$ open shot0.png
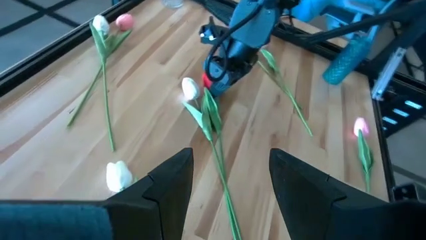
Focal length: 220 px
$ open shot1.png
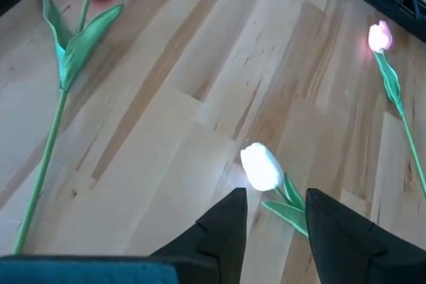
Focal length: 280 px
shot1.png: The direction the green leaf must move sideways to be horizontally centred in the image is left.
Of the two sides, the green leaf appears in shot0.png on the left.
